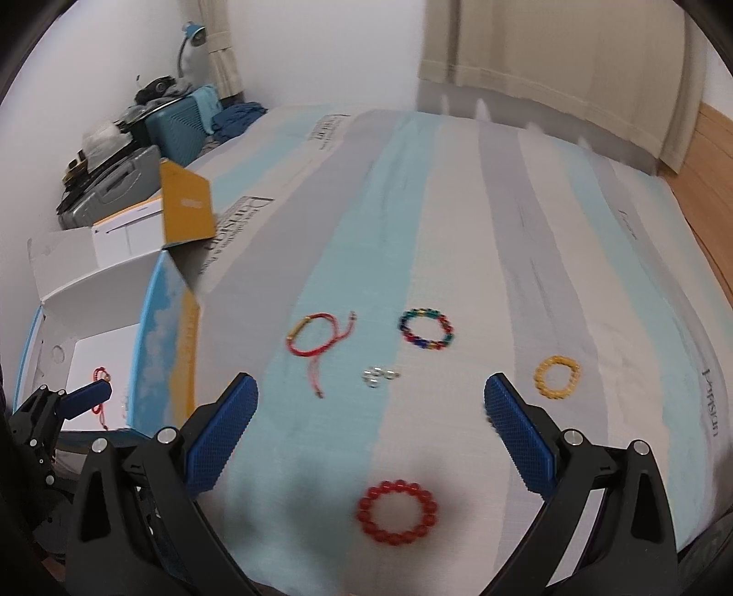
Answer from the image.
In the depth comparison of pixel (311, 115) and pixel (381, 290), the closer one is pixel (381, 290).
In the real scene, pixel (365, 311) and pixel (412, 456) are separated by eight inches, point to point.
The estimated depth of pixel (412, 456) from the camera is ten inches.
The distance between the lens and pixel (315, 130) is thirty-three inches.
The camera sees pixel (500, 288) at a depth of sixteen inches.
Measured from the camera, pixel (365, 311) is fifteen inches away.
The distance from pixel (523, 165) to pixel (500, 288) is twenty-two inches.
